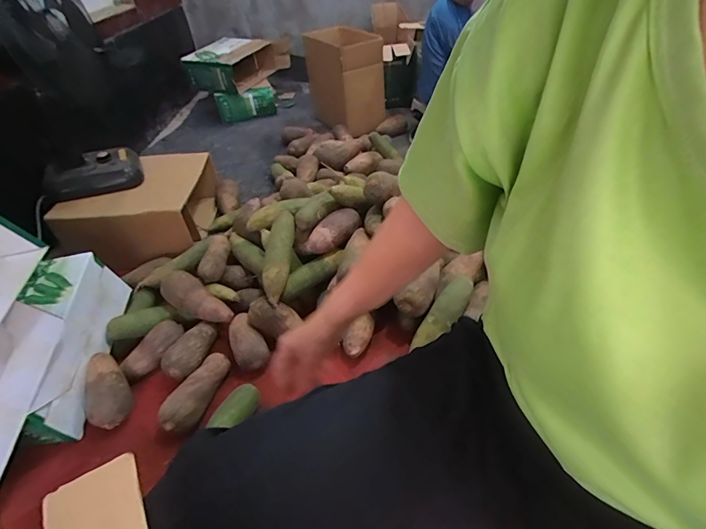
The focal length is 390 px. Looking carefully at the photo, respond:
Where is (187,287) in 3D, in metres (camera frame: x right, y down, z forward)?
(-0.363, 0.050, 0.865)

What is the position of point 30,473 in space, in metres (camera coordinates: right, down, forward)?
(-0.565, 0.367, 0.691)

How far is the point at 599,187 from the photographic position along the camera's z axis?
181 millimetres

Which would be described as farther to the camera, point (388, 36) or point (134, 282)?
point (388, 36)

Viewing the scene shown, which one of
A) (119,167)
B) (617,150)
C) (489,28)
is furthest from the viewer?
(119,167)

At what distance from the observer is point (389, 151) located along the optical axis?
56.24 inches

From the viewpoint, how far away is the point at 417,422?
0.352 m

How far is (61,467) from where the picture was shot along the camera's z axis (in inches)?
27.67

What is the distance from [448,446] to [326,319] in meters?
0.209

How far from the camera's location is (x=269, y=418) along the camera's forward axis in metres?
0.343

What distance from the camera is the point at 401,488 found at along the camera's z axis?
333 mm

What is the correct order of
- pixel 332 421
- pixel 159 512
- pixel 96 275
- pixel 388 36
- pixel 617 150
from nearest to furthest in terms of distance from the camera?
1. pixel 617 150
2. pixel 159 512
3. pixel 332 421
4. pixel 96 275
5. pixel 388 36

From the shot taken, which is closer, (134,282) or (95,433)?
(95,433)

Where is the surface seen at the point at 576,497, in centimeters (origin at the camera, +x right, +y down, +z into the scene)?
(19.3, 20.1, 34.1)

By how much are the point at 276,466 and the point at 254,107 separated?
1878mm

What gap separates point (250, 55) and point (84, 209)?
4.042 ft

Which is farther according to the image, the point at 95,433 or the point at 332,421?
the point at 95,433

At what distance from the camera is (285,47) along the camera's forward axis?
2.086 meters

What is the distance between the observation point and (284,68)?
6.893 ft

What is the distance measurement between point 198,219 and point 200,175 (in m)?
0.186

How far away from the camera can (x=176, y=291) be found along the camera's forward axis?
33.31 inches

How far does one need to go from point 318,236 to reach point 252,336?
0.258 m

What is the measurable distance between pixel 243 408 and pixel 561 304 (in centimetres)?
63.8
